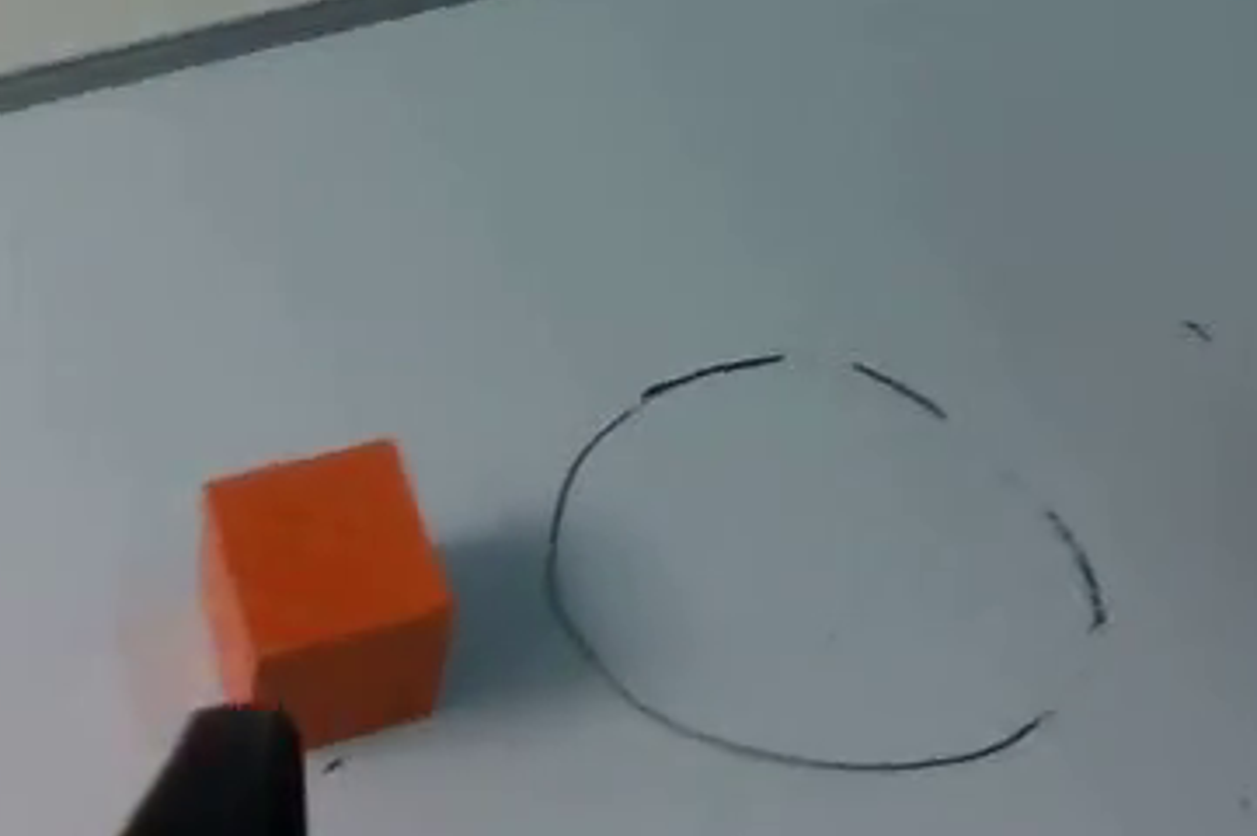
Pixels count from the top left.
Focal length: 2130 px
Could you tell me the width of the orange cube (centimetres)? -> 5.6 centimeters
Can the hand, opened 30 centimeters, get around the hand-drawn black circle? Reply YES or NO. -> YES
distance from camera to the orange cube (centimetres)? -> 48.3 centimeters
